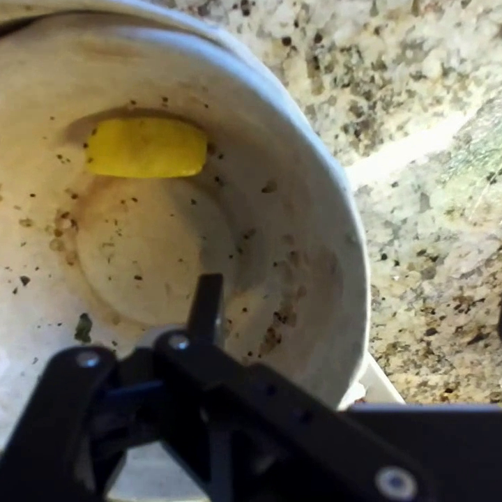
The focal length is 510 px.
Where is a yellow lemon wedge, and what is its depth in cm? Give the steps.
Location: (141, 147)
Edges: (146, 117), (146, 177)
Size in pixels = 177 − 117 = 60 px
Actual size ≈ 2.4 cm
Distance from the camera = focal length × actual size ÷ size in pixels = 510 × 2.4 ÷ 60 = 20.4 cm
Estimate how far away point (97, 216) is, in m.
0.25
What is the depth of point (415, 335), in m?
0.35
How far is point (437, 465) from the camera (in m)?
0.08
